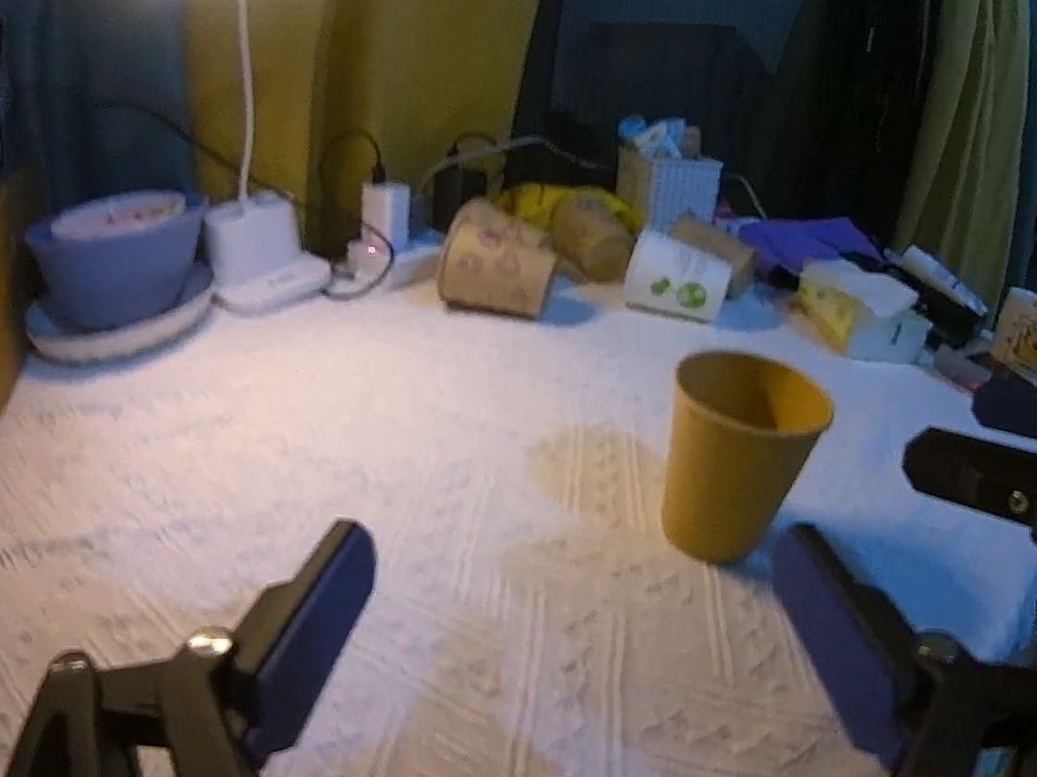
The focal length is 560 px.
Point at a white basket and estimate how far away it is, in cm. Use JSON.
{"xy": [667, 188], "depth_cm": 60.6}
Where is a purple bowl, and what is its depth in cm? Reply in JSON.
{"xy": [108, 283], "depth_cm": 29.3}
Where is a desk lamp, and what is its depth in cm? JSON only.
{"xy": [261, 266], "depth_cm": 43.2}
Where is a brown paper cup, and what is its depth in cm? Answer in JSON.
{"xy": [723, 456], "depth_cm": 21.0}
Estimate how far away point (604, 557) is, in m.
0.241
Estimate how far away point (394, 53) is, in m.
0.447
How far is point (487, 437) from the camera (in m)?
0.310
